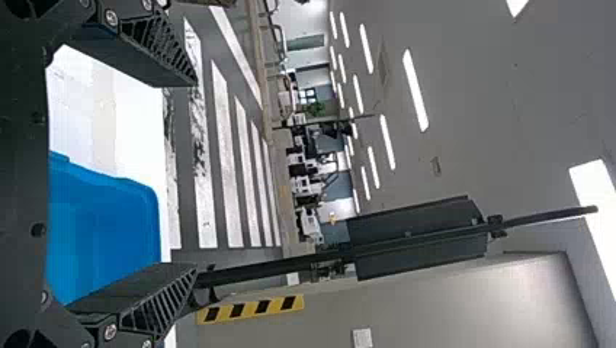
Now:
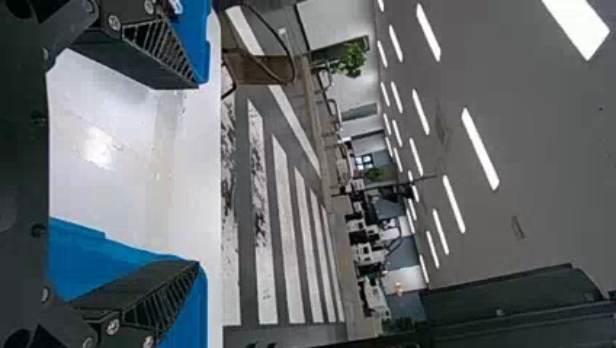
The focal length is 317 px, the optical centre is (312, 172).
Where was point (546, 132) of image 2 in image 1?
[472, 82]
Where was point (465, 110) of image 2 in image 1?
[407, 52]
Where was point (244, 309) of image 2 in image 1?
[184, 234]
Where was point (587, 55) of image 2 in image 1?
[514, 12]
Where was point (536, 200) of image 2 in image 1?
[455, 143]
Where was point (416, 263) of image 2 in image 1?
[349, 195]
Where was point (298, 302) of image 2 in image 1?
[237, 228]
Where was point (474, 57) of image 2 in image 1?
out of view
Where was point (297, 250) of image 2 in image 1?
[236, 180]
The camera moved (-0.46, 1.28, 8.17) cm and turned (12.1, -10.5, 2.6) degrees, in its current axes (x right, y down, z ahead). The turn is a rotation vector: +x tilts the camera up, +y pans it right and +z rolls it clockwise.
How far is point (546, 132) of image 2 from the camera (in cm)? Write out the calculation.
Match in image 1: (472, 82)
Lens distortion: small
With the camera's turn undone = (472, 82) rotated by (-12.1, 10.5, -2.6) degrees = (541, 136)
Shift in x = 541 - 546 = -5 px, too small to triangulate
Depth by eye ≈ 289.6 cm
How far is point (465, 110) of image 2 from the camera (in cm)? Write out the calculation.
Match in image 1: (407, 52)
Lens distortion: small
With the camera's turn undone = (407, 52) rotated by (-12.1, 10.5, -2.6) degrees = (463, 113)
Shift in y = 113 - 110 = 3 px, too small to triangulate
Depth by eye ≈ 470.3 cm
